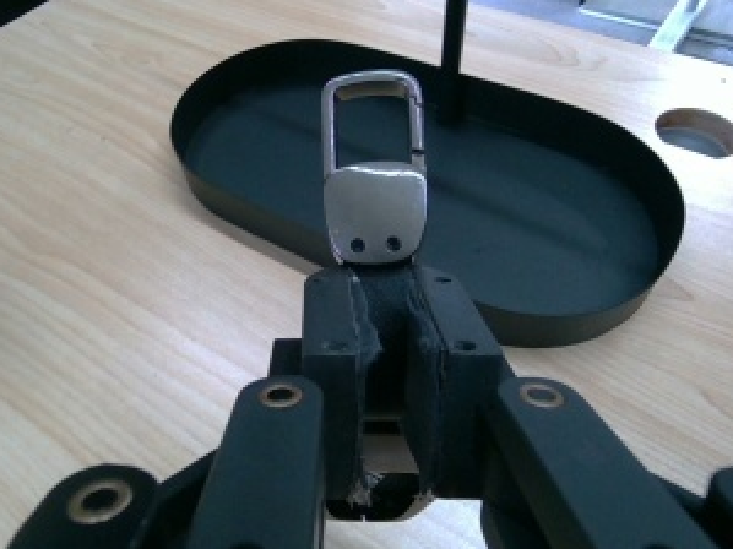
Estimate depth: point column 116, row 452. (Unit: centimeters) It's roughly 22.9 centimeters from the lens.
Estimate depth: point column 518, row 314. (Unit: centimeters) It's roughly 23.8 centimeters from the lens.
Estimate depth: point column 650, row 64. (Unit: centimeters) It's roughly 39.6 centimeters from the lens.
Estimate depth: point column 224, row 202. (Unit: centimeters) It's roughly 29.3 centimeters from the lens.
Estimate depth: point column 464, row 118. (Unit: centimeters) It's roughly 35.6 centimeters from the lens.
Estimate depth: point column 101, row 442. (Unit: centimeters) It's roughly 23.2 centimeters from the lens.
